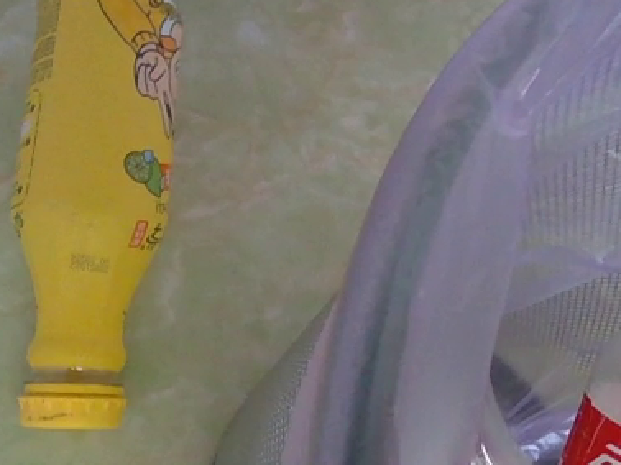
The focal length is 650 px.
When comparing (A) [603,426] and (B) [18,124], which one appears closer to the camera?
(A) [603,426]

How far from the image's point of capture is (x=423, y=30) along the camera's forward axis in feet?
1.547

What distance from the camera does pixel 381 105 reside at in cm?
43.5

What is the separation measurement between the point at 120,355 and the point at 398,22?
0.303 metres

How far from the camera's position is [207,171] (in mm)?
382

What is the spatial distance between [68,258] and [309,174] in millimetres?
158

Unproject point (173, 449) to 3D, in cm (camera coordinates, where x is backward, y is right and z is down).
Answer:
(-32.0, -6.8, 10.7)

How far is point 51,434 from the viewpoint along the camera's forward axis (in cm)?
30.9

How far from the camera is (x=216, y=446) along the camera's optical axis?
0.325 metres

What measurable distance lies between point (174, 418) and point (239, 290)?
3.00 inches

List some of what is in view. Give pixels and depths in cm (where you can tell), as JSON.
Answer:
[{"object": "bin", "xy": [358, 439]}, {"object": "yellow bottle", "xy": [96, 194], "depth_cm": 29.3}, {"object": "green table", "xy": [286, 110], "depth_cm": 41.2}]

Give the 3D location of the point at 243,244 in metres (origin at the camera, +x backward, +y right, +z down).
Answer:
(-0.371, -0.037, 0.007)

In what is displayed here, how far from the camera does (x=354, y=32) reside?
45.1cm

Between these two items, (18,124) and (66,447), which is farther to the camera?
(18,124)

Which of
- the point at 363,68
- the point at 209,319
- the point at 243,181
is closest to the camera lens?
the point at 209,319

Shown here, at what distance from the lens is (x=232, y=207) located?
37.7 centimetres

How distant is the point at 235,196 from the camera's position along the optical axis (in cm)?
38.1

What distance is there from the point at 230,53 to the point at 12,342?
0.211m
